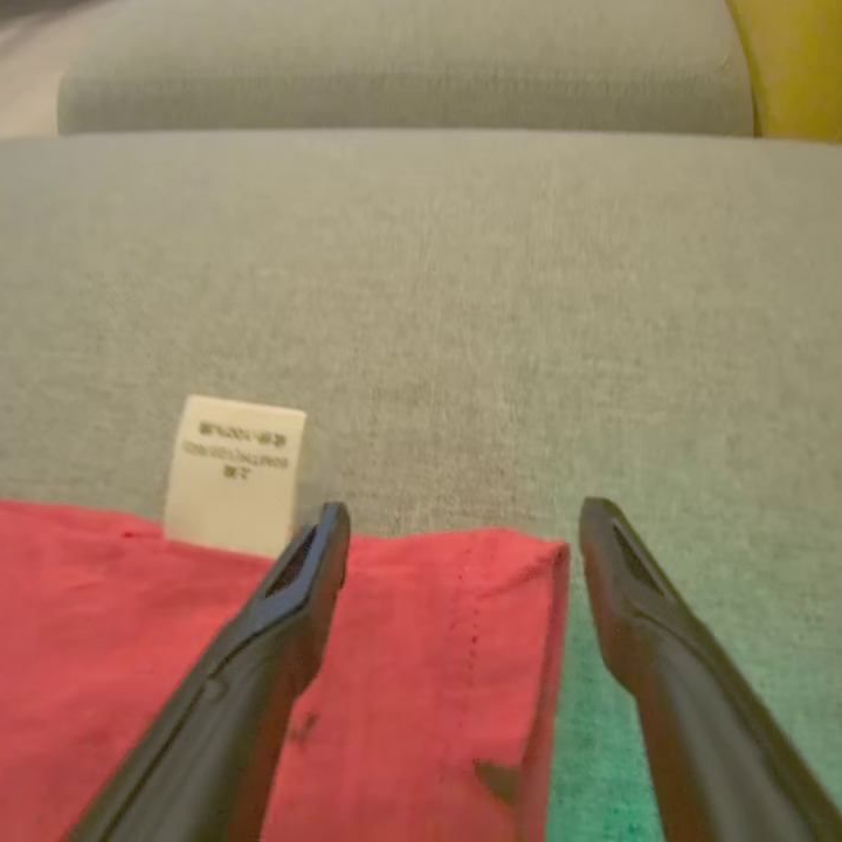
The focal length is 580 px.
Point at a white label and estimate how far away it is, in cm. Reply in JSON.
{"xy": [236, 474], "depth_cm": 14.5}
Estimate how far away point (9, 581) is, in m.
0.138
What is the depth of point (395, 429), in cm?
17.0
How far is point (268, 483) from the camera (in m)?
0.145
